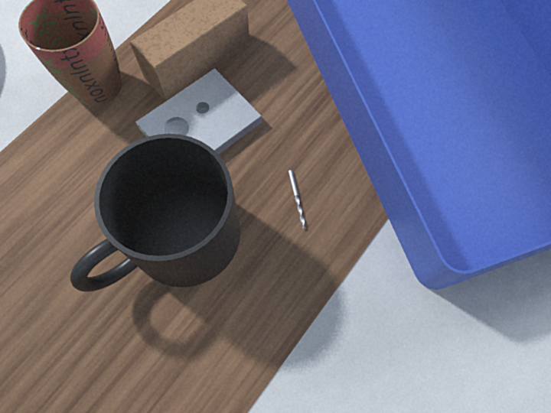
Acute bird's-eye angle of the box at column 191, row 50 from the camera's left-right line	42 deg
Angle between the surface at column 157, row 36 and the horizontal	0 deg
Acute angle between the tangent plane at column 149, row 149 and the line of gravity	0 deg
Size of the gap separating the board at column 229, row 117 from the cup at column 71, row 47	3.6 centimeters
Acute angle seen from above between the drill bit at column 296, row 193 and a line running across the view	78 deg
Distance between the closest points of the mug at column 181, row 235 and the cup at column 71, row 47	9.1 centimeters
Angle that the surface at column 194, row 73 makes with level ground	90 deg
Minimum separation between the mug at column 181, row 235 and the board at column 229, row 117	0.3 centimeters
